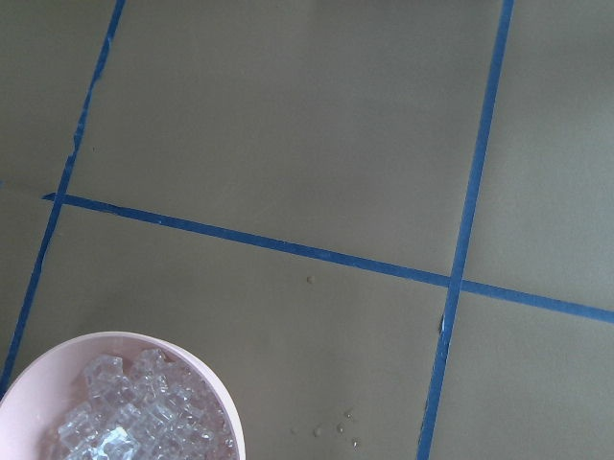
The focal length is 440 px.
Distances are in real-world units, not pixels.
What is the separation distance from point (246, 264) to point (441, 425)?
22.8 cm

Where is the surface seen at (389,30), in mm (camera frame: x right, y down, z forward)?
(82, -200, 447)

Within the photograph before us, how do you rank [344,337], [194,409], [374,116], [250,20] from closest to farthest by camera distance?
[194,409]
[344,337]
[374,116]
[250,20]

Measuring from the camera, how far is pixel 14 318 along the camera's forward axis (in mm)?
447

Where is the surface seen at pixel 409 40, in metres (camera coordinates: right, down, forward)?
(0.101, -0.188, 0.443)

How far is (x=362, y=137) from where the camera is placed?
17.08 inches

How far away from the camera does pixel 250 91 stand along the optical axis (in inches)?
17.88

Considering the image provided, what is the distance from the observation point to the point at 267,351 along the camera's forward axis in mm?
414

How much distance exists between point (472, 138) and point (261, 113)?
0.208 meters

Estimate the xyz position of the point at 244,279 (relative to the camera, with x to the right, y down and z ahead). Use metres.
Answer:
(-0.062, 0.049, 0.427)

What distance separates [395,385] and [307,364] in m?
0.081

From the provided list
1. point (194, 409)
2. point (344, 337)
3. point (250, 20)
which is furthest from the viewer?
point (250, 20)

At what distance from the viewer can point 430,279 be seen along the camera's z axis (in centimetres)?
40.7

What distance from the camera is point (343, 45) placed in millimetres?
450

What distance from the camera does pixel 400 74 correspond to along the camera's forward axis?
17.28 inches

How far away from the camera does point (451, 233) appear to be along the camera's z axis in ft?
1.348

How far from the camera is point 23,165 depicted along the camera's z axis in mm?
471

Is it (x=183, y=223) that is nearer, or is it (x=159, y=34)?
(x=183, y=223)

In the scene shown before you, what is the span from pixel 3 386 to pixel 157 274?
191 mm

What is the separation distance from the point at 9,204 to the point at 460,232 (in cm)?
46.1

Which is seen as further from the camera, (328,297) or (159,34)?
(159,34)

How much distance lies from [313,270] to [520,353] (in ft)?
0.646

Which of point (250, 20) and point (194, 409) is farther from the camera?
point (250, 20)
